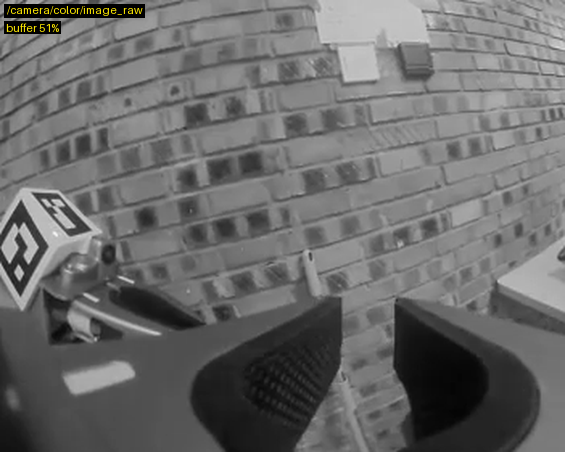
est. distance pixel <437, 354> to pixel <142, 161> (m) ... 0.59
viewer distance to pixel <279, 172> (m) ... 0.51
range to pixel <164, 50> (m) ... 0.47
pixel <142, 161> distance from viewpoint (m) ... 0.51
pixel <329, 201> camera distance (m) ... 0.52
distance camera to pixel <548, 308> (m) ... 0.37
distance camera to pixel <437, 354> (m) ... 0.07
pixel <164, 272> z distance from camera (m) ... 0.56
